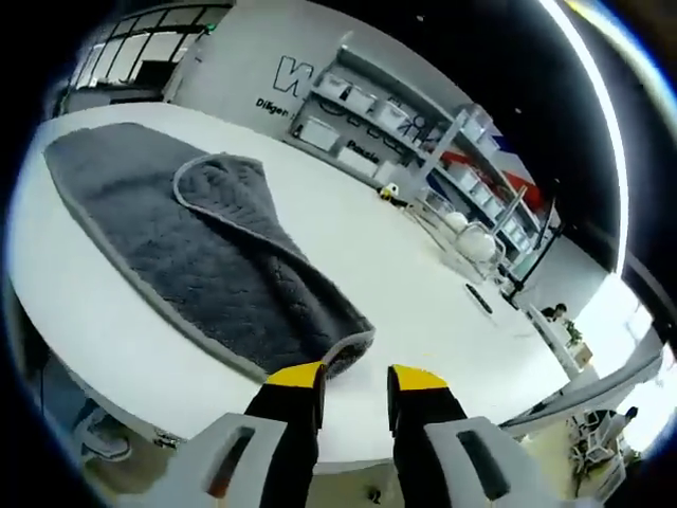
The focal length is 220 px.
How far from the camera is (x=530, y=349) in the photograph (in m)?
0.392

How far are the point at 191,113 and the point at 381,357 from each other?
90.4 centimetres

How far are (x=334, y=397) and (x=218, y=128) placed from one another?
27.06 inches

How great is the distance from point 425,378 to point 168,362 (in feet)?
0.425

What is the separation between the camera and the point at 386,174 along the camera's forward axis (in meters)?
1.015

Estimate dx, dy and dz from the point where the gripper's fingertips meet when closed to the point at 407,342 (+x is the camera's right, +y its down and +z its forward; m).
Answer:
(0.046, 0.022, 0.075)

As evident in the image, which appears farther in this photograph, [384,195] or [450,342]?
[384,195]

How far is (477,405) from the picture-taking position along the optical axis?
16.9 cm

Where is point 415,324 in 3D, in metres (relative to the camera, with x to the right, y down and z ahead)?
(0.073, 0.068, 0.233)

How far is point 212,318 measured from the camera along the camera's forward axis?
0.116 metres

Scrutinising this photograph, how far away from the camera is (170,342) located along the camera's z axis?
91 mm

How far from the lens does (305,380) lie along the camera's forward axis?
85 millimetres

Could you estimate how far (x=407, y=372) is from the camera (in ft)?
0.296

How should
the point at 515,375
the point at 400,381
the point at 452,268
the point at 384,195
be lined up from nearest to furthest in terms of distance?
1. the point at 400,381
2. the point at 515,375
3. the point at 452,268
4. the point at 384,195

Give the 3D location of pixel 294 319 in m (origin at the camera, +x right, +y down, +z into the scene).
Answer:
(-0.037, 0.038, 0.146)

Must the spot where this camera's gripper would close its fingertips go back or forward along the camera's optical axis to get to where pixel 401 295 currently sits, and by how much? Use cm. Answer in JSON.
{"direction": "forward", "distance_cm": 14.0}

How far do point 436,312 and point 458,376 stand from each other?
0.328ft

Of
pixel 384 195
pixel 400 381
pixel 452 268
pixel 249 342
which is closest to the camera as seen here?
pixel 400 381

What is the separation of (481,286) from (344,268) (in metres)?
0.477

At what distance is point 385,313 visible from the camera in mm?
221

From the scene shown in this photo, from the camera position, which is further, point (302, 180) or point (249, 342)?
point (302, 180)

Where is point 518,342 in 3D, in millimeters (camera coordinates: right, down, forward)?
(387, 182, 379)

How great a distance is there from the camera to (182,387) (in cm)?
7.7

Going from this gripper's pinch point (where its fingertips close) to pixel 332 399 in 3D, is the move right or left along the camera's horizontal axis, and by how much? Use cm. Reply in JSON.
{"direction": "left", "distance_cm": 2.1}

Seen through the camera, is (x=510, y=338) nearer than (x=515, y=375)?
No

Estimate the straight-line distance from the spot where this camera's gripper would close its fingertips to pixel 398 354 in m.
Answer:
0.069

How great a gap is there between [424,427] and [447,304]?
29.8cm
